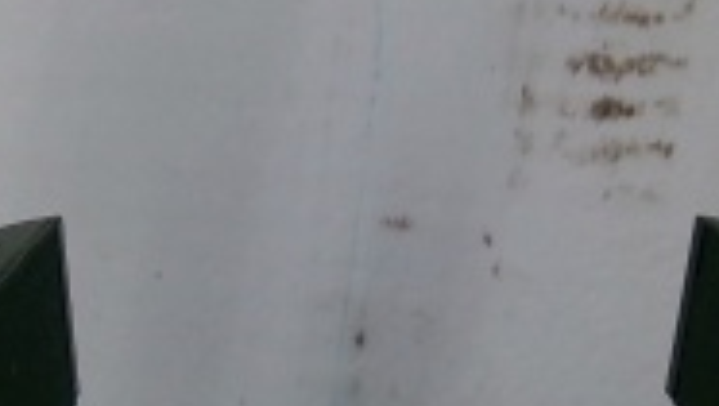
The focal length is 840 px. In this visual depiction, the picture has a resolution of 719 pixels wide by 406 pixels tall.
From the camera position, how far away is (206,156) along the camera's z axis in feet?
0.735

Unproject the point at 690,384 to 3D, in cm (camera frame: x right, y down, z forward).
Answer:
(4.2, 2.4, 11.0)

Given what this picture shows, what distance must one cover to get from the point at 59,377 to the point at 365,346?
12.0cm

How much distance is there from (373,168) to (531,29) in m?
0.053

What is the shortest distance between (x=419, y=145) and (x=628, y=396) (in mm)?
82

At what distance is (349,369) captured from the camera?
8.60 inches

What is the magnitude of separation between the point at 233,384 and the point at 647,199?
0.382 ft

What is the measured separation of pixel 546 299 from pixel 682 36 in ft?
0.241

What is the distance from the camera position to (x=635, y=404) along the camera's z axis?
0.213 m

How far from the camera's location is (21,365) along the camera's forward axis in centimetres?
8.9

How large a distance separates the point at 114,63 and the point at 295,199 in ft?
0.205

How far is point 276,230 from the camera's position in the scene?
222 mm

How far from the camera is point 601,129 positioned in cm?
21.7

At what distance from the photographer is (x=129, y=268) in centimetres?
22.4

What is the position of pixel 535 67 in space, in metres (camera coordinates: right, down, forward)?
(0.044, -0.034, 0.219)

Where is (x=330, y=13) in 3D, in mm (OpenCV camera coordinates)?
(-8, -49, 224)

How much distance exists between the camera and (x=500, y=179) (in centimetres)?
21.8

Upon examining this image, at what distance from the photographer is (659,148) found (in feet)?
0.707
